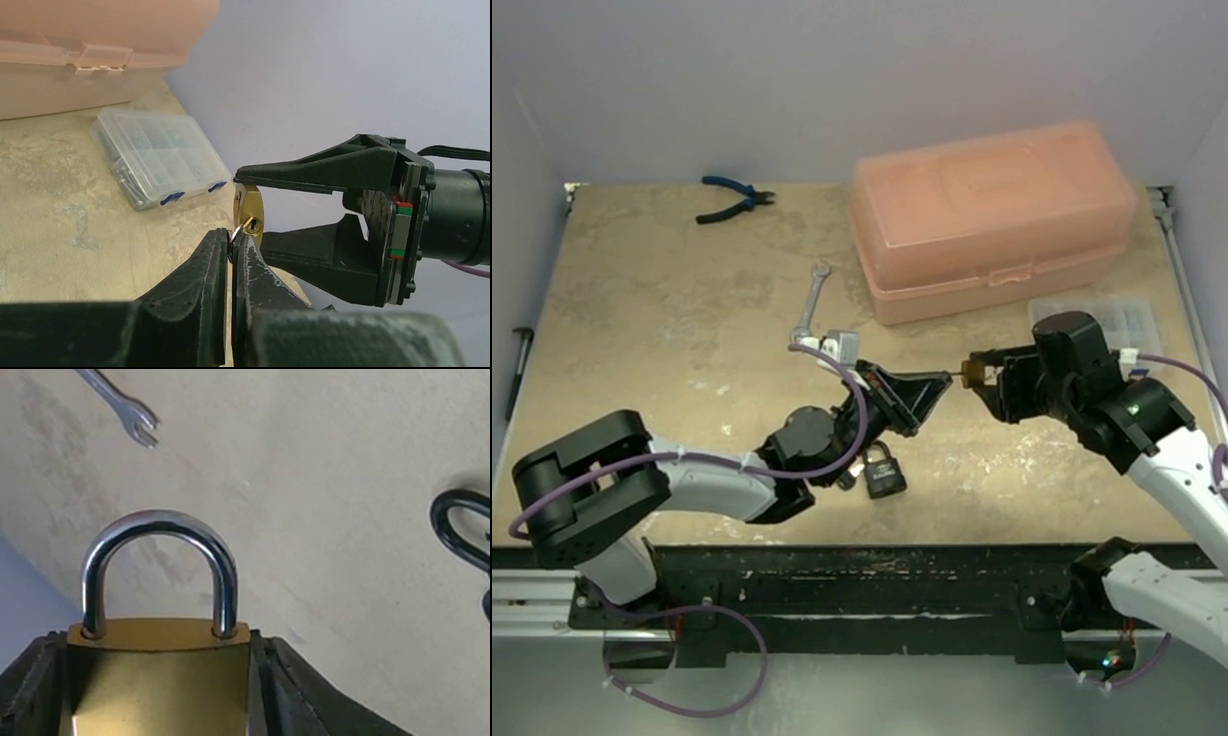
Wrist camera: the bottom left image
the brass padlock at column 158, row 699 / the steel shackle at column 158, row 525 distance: 3 centimetres.
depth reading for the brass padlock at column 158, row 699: 14 centimetres.
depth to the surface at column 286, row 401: 38 centimetres.
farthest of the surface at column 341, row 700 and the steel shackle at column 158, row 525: The steel shackle at column 158, row 525.
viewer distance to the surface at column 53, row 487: 67 centimetres.
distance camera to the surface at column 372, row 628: 47 centimetres.
